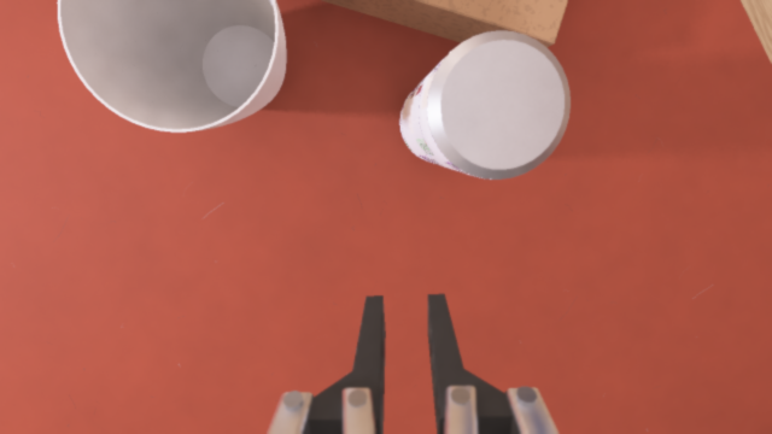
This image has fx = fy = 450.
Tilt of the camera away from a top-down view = 10°
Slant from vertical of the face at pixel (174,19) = 10°
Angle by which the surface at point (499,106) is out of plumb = 90°
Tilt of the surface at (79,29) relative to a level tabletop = 86°
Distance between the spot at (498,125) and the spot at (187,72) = 8 inches
